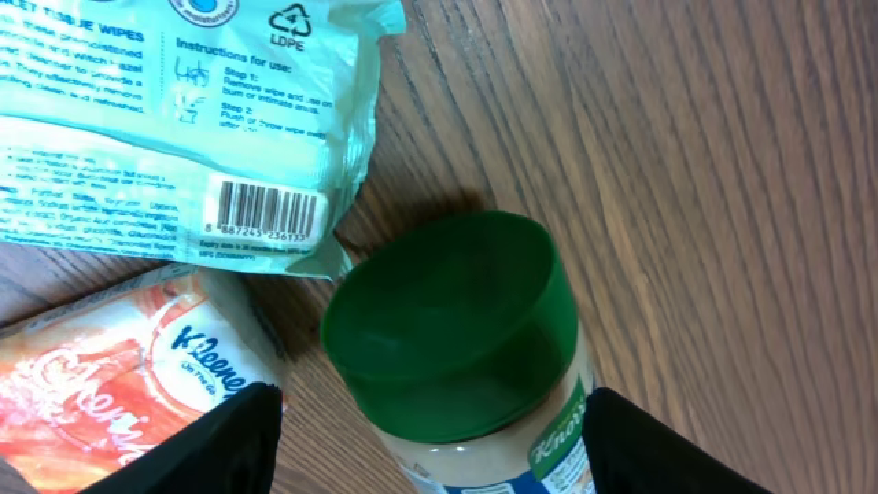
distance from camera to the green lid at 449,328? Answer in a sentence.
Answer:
Relative to the camera, the green lid at 449,328 sits at a depth of 10.6 centimetres.
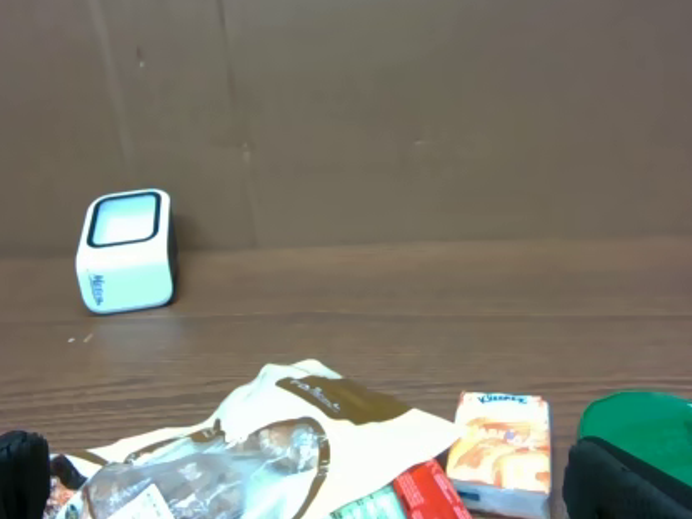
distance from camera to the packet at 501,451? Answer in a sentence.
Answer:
Relative to the camera, the packet at 501,451 sits at a depth of 29.5 centimetres.
